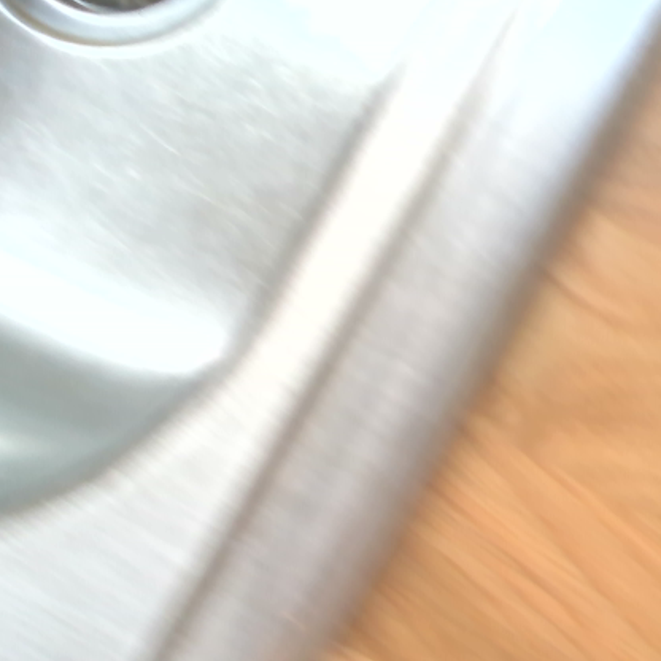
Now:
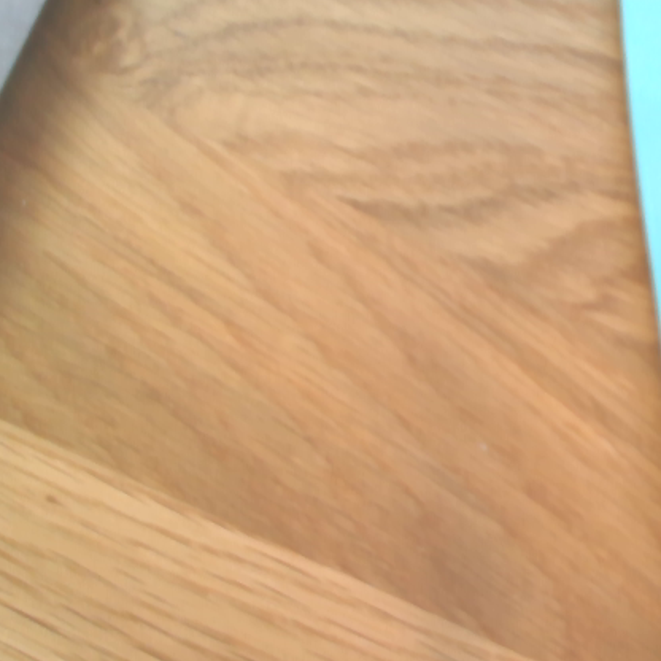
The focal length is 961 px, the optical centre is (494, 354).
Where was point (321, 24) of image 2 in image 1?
[649, 388]
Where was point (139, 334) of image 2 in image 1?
[501, 613]
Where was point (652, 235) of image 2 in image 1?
out of view
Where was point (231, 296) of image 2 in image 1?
[570, 587]
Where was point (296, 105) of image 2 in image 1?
[627, 447]
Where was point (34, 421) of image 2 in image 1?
out of view
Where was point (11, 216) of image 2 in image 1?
[414, 522]
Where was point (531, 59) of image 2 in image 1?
out of view
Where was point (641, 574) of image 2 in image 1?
out of view
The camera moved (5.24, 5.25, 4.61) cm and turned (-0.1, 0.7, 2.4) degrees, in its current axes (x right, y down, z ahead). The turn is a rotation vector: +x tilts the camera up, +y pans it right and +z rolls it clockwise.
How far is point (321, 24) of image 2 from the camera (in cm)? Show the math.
Same point in image 1: (649, 388)
Lens distortion: small
Without the rotation = (649, 388) rotated by (0.1, -0.7, -2.4) degrees = (638, 380)
Disparity in y = 380 - 24 = 356 px
Pixels from centre = 380 - 354 = 26 px
Depth = (focal length * move down - pixels from centre * move ahead) / disparity = (961 * 5.25 - 26 * 4.61) / 356 = (5045.25 - 119.86) / 356 = 4925.39 / 356 = 13.8 cm
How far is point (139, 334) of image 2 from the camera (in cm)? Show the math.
Same point in image 1: (501, 613)
Lens distortion: small
Without the rotation = (501, 613) rotated by (0.1, -0.7, -2.4) degrees = (500, 611)
Disparity in x = 500 - 139 = 361 px
Pixels from centre = 500 - 494 = 6 px
Depth = (focal length * move right - pixels from centre * move ahead) / disparity = (961 * 5.24 - 6 * 4.61) / 361 = (5035.64 - 27.66) / 361 = 5007.98 / 361 = 13.9 cm
